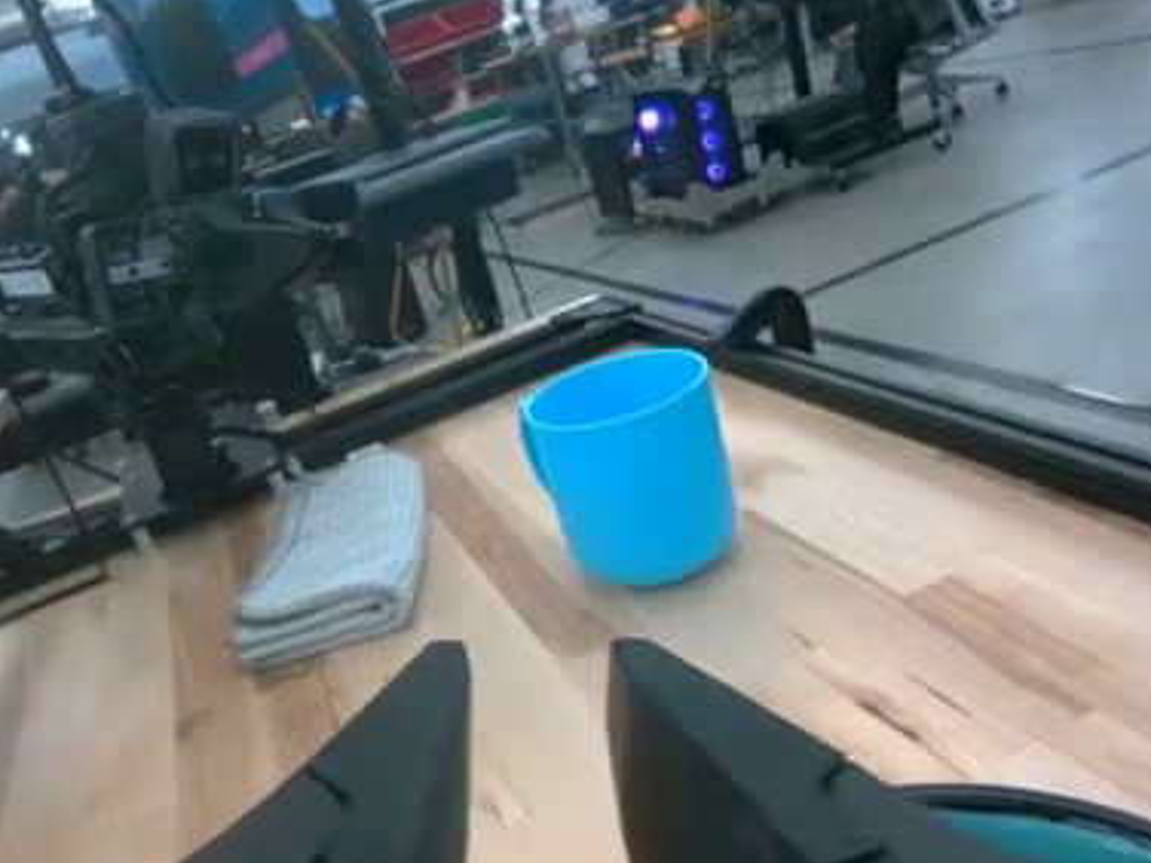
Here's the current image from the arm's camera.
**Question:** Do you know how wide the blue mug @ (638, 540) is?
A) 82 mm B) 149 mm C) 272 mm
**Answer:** A

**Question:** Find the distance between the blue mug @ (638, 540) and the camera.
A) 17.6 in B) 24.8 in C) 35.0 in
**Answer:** A

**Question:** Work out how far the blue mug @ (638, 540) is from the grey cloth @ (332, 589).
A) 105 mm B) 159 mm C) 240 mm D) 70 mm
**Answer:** B

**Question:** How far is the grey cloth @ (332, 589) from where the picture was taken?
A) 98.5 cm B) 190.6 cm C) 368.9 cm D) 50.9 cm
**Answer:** D

